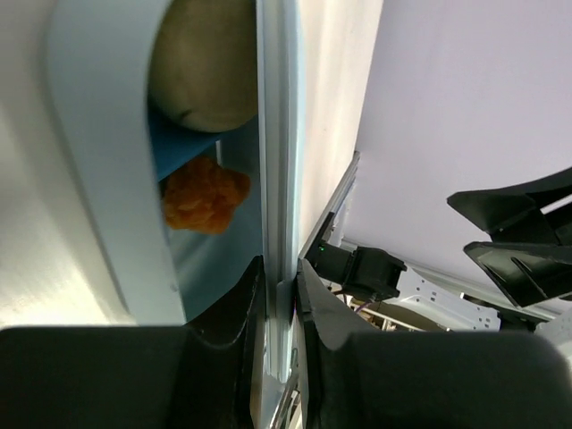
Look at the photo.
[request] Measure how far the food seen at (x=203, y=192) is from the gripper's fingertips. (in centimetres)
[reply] The gap is 4.9 centimetres.
